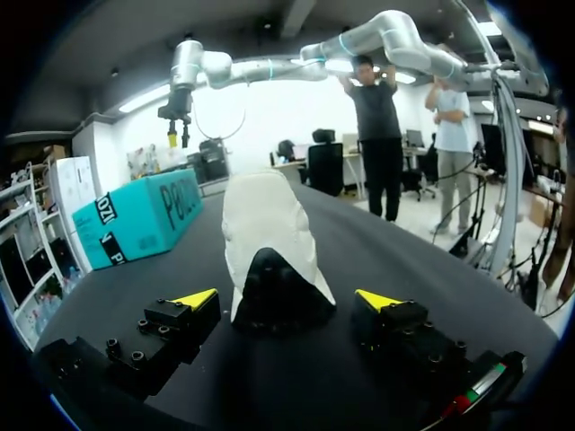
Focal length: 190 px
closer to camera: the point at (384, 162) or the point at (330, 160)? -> the point at (384, 162)
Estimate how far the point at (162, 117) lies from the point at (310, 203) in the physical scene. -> 0.5 m
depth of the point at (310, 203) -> 0.5 m
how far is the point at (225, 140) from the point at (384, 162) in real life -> 2.5 m
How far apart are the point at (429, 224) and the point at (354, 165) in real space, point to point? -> 1.8 m
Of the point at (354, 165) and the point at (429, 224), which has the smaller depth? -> the point at (429, 224)
